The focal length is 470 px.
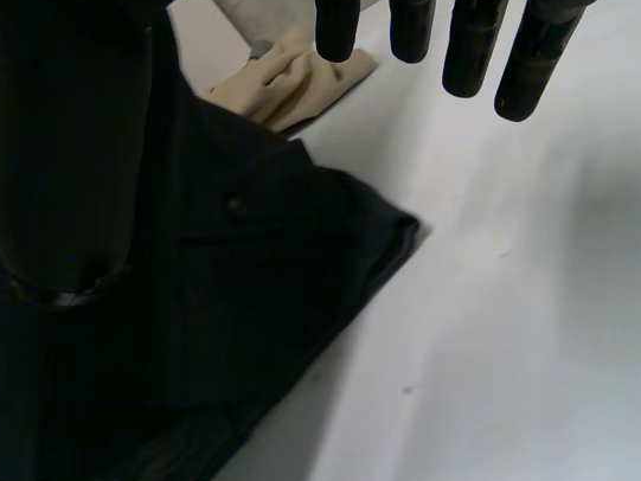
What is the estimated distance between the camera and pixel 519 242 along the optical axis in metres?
0.231

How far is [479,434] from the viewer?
0.192m

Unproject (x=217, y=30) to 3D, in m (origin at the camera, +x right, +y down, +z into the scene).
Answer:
(-0.197, -0.403, 0.877)

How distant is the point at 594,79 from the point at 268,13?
2.478ft

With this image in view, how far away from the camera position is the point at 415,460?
20.3 centimetres

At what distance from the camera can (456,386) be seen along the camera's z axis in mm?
210

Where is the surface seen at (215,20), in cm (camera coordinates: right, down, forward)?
(-20.3, -42.3, 87.9)

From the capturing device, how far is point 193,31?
834 mm

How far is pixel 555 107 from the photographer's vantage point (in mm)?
267

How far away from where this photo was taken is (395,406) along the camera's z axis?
0.737 feet

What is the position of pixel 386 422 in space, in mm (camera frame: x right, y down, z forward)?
(31, 86, 223)

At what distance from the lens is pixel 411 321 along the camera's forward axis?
9.76 inches

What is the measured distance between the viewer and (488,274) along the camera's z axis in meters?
0.233

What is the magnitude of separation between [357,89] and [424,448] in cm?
37.9

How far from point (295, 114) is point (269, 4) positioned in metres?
0.429
